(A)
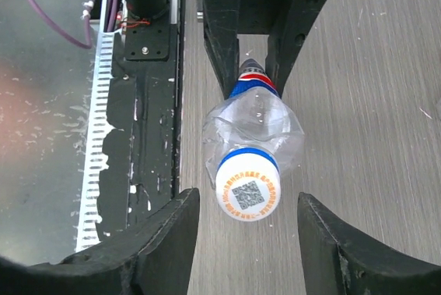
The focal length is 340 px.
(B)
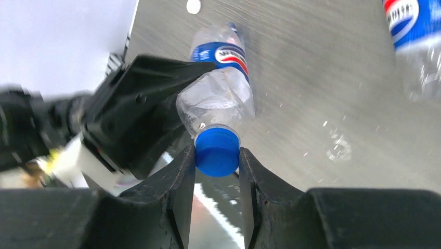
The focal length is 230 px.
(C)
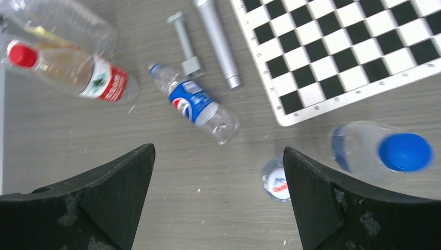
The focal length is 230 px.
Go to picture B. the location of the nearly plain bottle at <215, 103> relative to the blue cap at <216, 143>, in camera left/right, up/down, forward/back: 2 mm to the left, 28 mm up and 33 mm forward
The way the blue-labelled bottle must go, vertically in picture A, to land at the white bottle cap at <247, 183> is down.
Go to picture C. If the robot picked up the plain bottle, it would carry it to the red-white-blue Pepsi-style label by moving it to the left in the frame.
